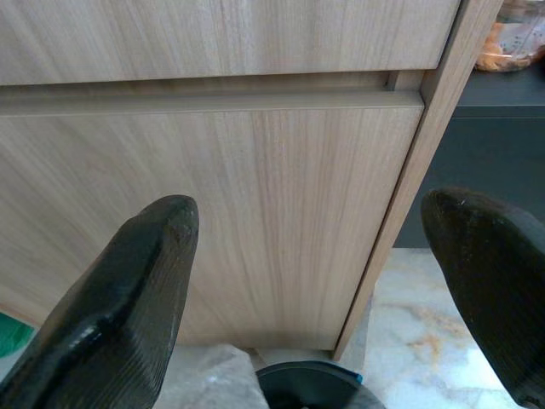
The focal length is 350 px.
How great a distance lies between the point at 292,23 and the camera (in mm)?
148

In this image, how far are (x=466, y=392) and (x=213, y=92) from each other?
834mm

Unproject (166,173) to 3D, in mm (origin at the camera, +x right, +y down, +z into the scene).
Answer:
(-71, -18, 228)

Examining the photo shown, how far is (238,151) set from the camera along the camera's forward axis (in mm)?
209

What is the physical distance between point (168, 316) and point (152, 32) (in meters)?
0.13

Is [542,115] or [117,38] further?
[542,115]

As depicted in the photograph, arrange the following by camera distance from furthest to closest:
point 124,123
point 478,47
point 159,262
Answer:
point 124,123 > point 478,47 > point 159,262

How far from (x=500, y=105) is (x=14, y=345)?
1077 millimetres

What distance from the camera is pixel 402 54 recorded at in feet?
0.52

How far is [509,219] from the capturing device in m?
0.07

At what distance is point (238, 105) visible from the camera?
187 millimetres

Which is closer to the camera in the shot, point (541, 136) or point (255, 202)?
point (255, 202)

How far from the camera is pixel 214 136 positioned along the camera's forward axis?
0.20 m

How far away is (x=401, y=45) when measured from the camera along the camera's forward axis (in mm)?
155

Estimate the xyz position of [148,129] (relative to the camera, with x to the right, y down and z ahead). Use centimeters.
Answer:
(-7.2, -4.1, 19.7)

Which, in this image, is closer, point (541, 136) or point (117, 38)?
point (117, 38)

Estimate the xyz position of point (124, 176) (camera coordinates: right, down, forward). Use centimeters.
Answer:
(-10.1, -1.6, 23.4)

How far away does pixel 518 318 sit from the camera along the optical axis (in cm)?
6.5

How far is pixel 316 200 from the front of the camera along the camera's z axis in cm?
24.9

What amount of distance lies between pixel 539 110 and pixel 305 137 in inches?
13.01

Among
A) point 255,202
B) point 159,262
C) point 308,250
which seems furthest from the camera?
point 308,250

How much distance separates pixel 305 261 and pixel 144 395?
0.899 ft

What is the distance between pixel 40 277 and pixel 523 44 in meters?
0.62
